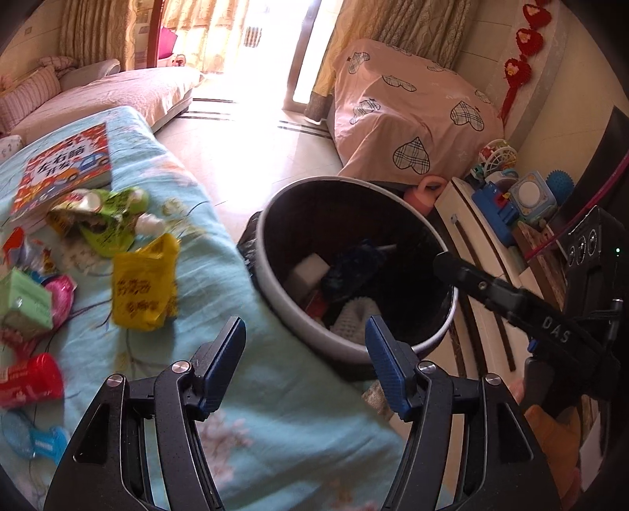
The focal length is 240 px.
From the lens, the yellow packet @ (144,289) is about 13 centimeters away.
Of the black trash bin @ (271,283) and the blue tissue wrapper @ (358,267), the more distant from the viewpoint is the blue tissue wrapper.
Side to side, the width of the blue tissue wrapper @ (358,267) is about 5 centimeters.
Along the camera's viewing axis, the white sponge block @ (311,269) is 30 centimeters out.
